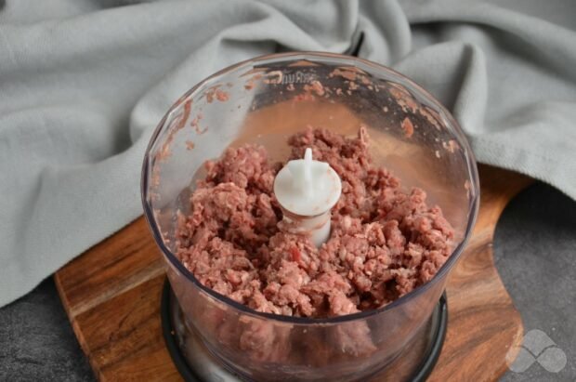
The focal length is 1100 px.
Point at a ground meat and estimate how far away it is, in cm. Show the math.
Location: (290, 261)
Edge pixels: (178, 228), (451, 243)
Apparent size = sqrt((451 - 178)^2 + (243 - 228)^2) = 273 px
Real size: about 11.4 cm
Depth = focal length * real size / apparent size = 1100 * 11.4 / 273 = 45.9 cm
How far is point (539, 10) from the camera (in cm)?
62.6
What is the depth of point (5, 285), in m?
0.528
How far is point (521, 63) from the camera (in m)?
0.601
